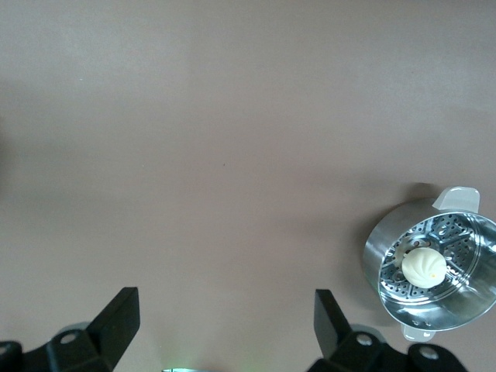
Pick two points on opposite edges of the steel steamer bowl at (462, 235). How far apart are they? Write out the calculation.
Real size ≈ 25.1 cm
Edge pixels: (429, 199), (429, 330)
Size in pixels = 330 - 199 = 131 px
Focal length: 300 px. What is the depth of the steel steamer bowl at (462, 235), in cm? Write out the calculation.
Depth = focal length * real size / size in pixels = 300 * 25.1 / 131 = 57.5 cm
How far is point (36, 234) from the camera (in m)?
0.580
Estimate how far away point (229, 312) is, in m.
0.632
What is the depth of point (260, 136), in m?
0.532
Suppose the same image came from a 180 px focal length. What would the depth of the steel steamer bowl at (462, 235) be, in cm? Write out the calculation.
Depth = focal length * real size / size in pixels = 180 * 25.1 / 131 = 34.5 cm
